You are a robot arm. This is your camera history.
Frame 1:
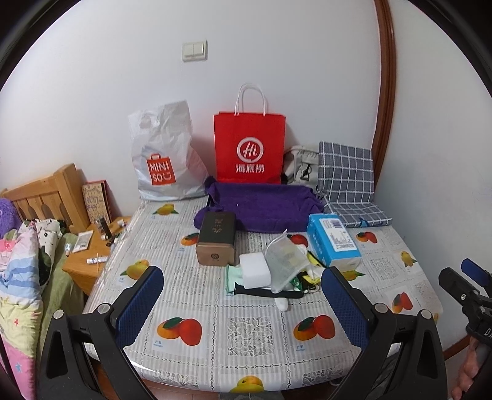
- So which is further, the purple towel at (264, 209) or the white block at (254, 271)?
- The purple towel
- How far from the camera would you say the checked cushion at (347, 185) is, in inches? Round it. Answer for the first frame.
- About 24 inches
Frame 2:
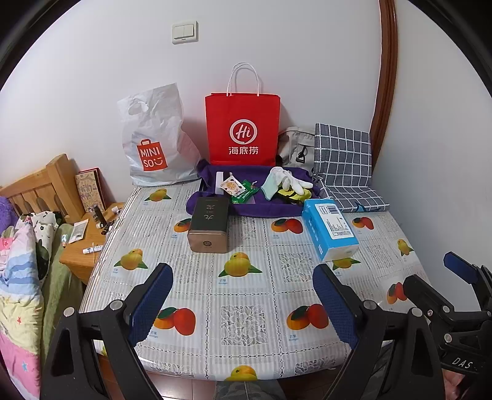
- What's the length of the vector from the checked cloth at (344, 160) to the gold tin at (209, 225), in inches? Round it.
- About 20 inches
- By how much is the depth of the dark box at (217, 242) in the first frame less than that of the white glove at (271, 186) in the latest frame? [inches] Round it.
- 6 inches
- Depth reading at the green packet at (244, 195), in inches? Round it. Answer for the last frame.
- About 21 inches
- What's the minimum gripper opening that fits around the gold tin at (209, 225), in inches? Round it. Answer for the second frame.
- About 3 inches
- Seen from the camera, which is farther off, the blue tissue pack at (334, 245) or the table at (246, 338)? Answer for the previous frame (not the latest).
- The blue tissue pack
